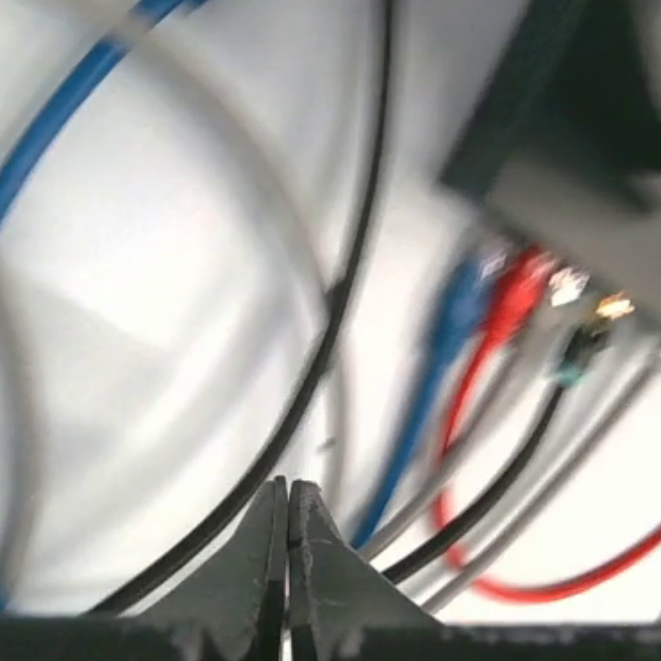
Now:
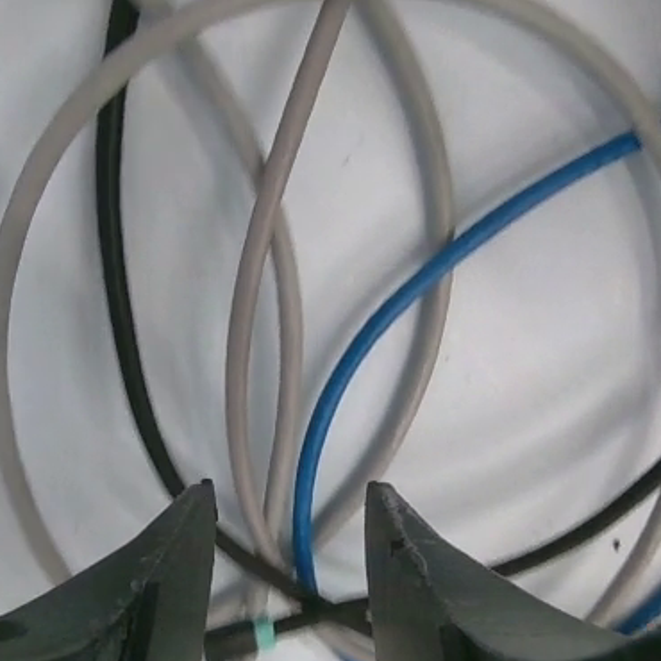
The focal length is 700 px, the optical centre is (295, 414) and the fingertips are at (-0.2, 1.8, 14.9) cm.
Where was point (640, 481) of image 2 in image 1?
[313, 380]
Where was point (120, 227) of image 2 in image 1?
out of view
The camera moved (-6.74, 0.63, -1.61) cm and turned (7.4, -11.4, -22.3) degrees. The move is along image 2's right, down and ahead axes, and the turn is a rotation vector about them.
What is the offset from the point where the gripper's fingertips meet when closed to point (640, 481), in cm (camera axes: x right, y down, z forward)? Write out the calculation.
Same point in image 1: (313, 380)
Lens distortion: small
With the camera's turn undone = (313, 380) rotated by (-7.4, 11.4, 22.3) degrees = (446, 506)
Shift in x = 446 − 640 = -194 px
Pixels from centre = 446 − 295 = 151 px
Depth = (focal length × move right − pixels from centre × move ahead) ÷ shift = (700 × (-6.74) − 151 × (-1.61)) ÷ (-194) = (-4718 − (-243.11)) ÷ (-194) = -4474.89 ÷ (-194) = 23.1 cm
Right of the camera = (x − centre x) × depth ÷ focal length = (640 − 295) × 23.1 ÷ 700 = 11.4 cm
Down from the camera = (y − centre y) × depth ÷ focal length = (481 − 414) × 23.1 ÷ 700 = 2.2 cm
Offset = (right, down, depth) − fingertips = (11.4, 2.2, 23.1) − (-0.2, 1.8, 14.9) = (11.6, 0.4, 8.2) cm
Between the fingers? no
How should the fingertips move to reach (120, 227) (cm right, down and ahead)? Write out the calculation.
Same point in image 1: out of view, so can't triangulate
Depth ≈ 18.4 cm
Right of the camera = (x − centre x) × depth ÷ focal length = (120 − 295) × 18.4 ÷ 700 = -4.6 cm
Down from the camera = (y − centre y) × depth ÷ focal length = (227 − 414) × 18.4 ÷ 700 = -4.9 cm
Offset = (right, down, depth) − fingertips = (-4.6, -4.9, 18.4) − (-0.2, 1.8, 14.9) = (-4.4, -6.7, 3.5) cm
Between the fingers? no
